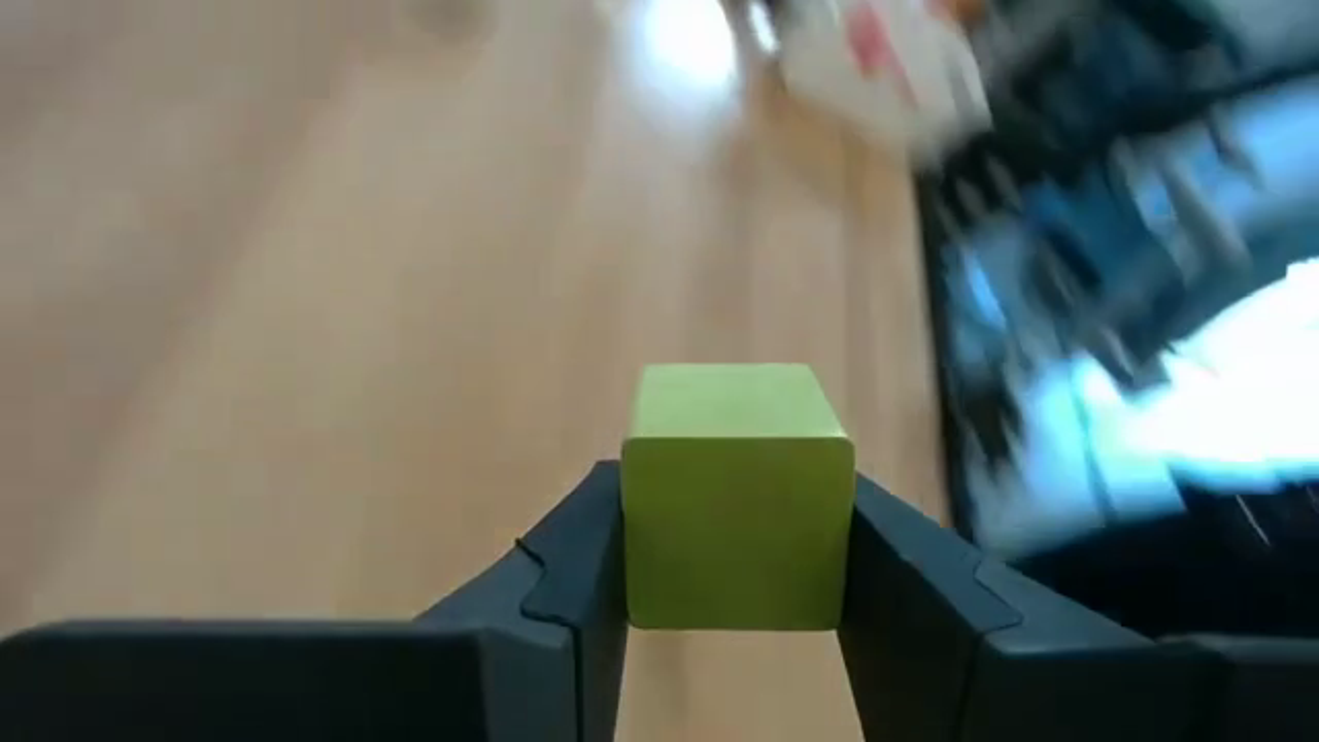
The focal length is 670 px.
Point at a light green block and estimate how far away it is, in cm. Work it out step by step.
Location: (736, 491)
Edge pixels: (623, 496), (854, 496)
Size in pixels = 854 - 623 = 231 px
Actual size ≈ 3.0 cm
Distance from the camera = focal length * actual size / size in pixels = 670 * 3.0 / 231 = 8.7 cm
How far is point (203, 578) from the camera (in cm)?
25.9
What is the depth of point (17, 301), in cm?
26.7
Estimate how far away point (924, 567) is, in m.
0.069
